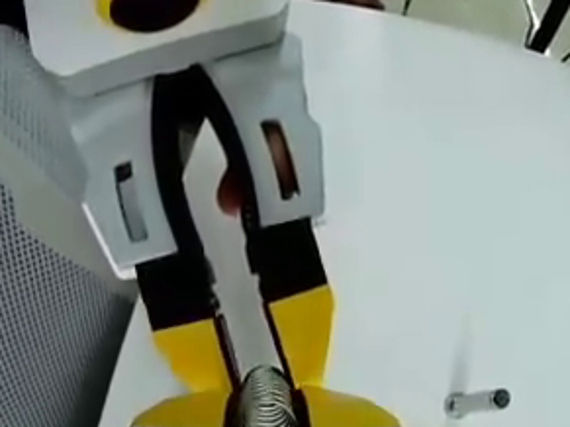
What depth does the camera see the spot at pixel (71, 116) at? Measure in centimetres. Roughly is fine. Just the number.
12
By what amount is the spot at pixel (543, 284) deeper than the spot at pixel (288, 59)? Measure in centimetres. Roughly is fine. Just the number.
14
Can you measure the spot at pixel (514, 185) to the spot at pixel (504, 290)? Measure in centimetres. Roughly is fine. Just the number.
10
